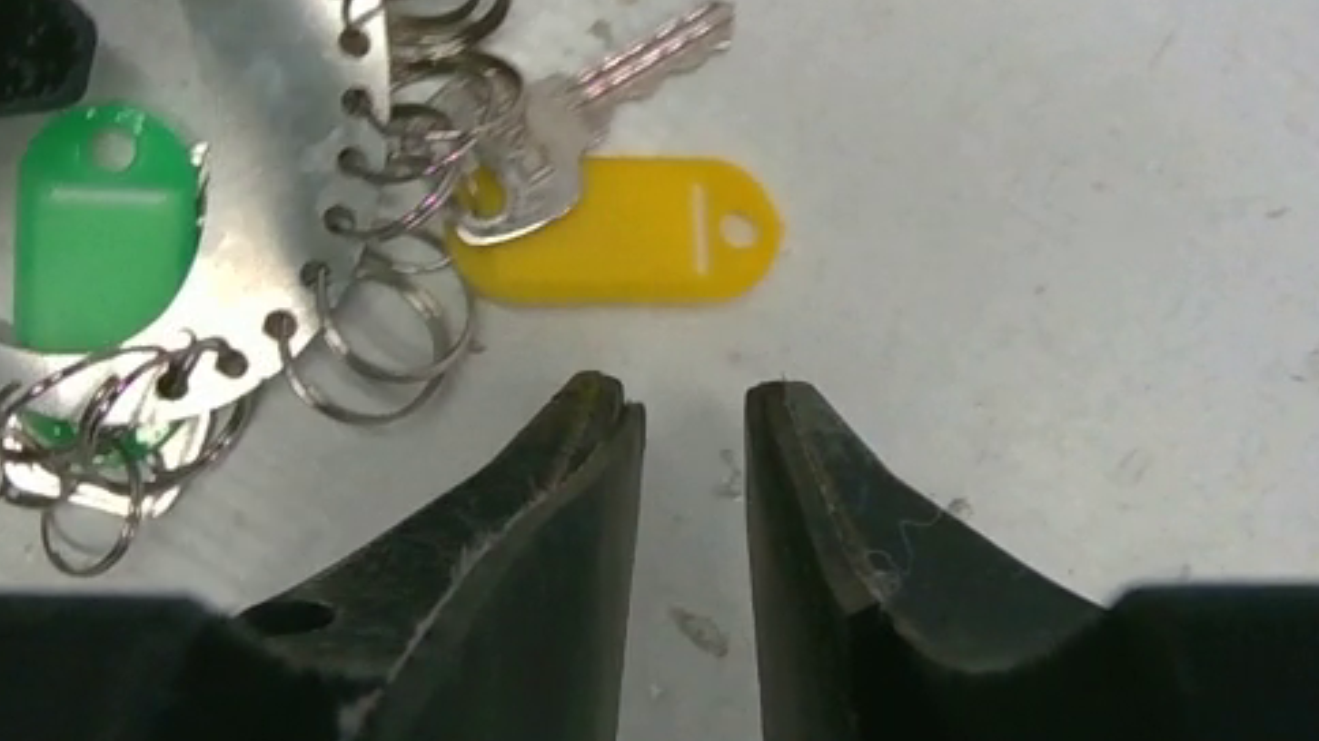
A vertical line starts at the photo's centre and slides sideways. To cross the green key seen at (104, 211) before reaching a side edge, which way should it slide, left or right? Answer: Left.
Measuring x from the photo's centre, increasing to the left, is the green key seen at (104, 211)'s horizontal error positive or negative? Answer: Positive.
